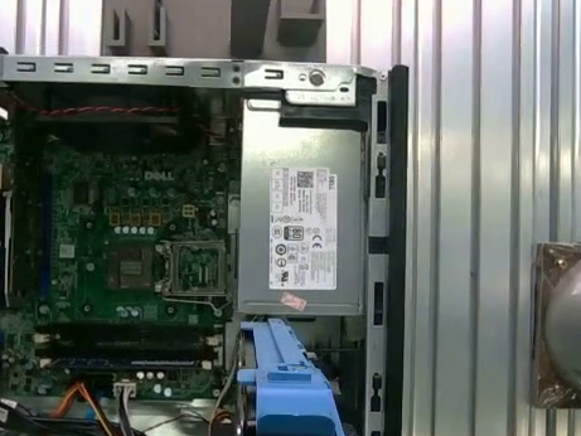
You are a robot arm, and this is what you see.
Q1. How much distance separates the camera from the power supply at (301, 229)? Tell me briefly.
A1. The power supply at (301, 229) appears at a camera distance of 318 mm.

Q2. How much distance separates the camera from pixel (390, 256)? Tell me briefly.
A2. Pixel (390, 256) appears at a camera distance of 312 mm.

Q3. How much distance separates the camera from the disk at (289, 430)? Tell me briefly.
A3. The disk at (289, 430) appears at a camera distance of 113 mm.

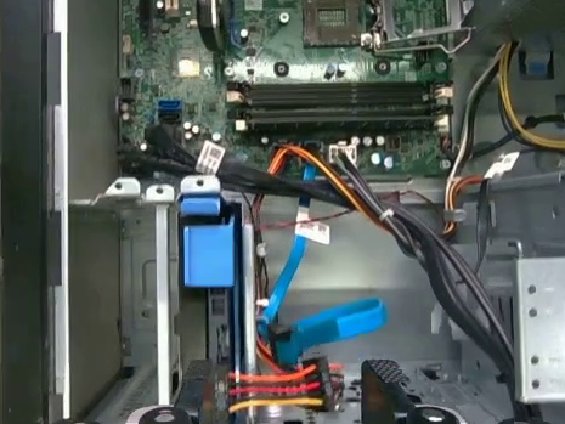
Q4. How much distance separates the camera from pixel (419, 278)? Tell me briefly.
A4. Pixel (419, 278) appears at a camera distance of 374 mm.

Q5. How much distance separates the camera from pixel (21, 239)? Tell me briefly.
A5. Pixel (21, 239) appears at a camera distance of 191 mm.

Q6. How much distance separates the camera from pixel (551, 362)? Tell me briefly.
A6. Pixel (551, 362) appears at a camera distance of 212 mm.

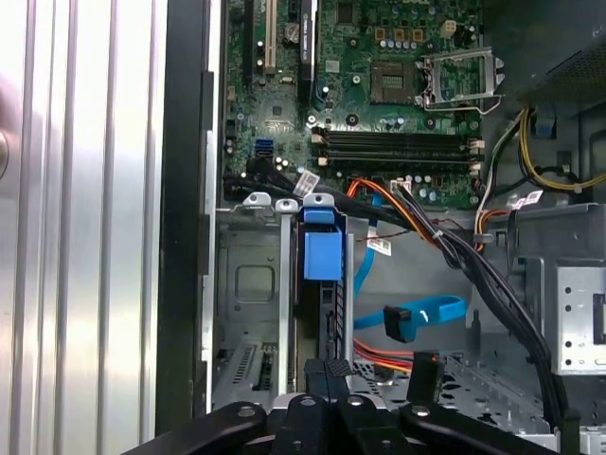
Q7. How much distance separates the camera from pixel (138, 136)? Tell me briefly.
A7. Pixel (138, 136) appears at a camera distance of 366 mm.

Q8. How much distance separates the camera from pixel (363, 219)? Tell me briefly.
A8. Pixel (363, 219) appears at a camera distance of 318 mm.

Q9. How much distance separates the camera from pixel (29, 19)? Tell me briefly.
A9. Pixel (29, 19) appears at a camera distance of 366 mm.

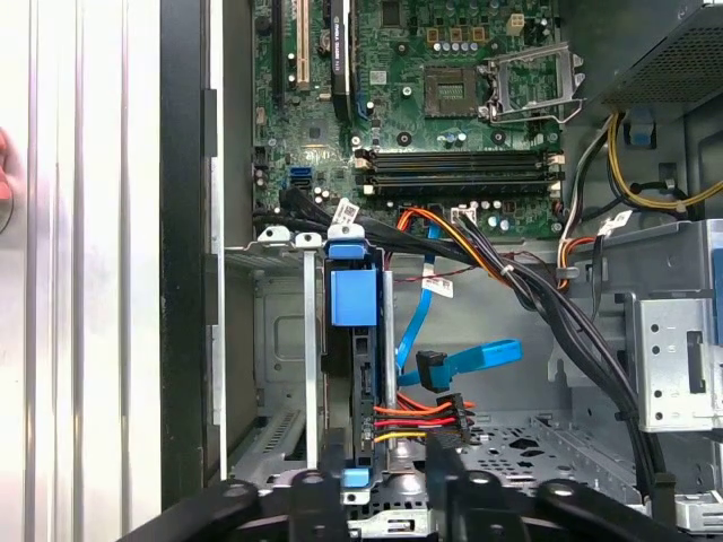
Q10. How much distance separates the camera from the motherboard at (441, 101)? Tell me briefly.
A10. The motherboard at (441, 101) appears at a camera distance of 357 mm.

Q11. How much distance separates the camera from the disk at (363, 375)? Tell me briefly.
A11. The disk at (363, 375) appears at a camera distance of 215 mm.

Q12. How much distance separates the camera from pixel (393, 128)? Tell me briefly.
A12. Pixel (393, 128) appears at a camera distance of 358 mm.

